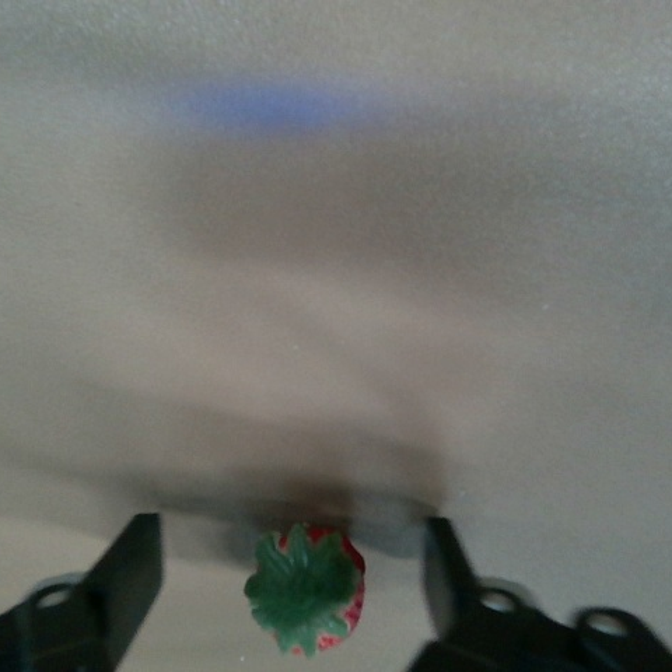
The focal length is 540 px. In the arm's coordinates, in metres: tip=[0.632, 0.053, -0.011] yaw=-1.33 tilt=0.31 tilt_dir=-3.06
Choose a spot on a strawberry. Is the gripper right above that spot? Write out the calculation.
Strawberry: pixel (305, 587)
Spot straight below the gripper: (296, 535)
Offset right in the image ≈ 0.005 m
Offset up in the image ≈ 0.007 m (measured in the arm's xy plane; from this camera angle, the point appears below the landing spot)
Image right, in the arm's axes = (cos(yaw), sin(yaw)) = (cos(-1.33), sin(-1.33)) = (0.238, -0.971)
Image up, in the arm's axes = (-sin(yaw), cos(yaw)) = (0.971, 0.238)
Move = offset right * image right + offset up * image up = 0.005 * (0.238, -0.971) + 0.007 * (0.971, 0.238) = (0.008, -0.003) m
Goal = tip + move = (0.632, 0.053) + (0.008, -0.003) = (0.640, 0.050) m
Distance to move = sqrt(0.008^2 + (-0.003)^2) = 0.009 m
Lined up (within 0.02 m)? 0.009 < 0.02, so yes
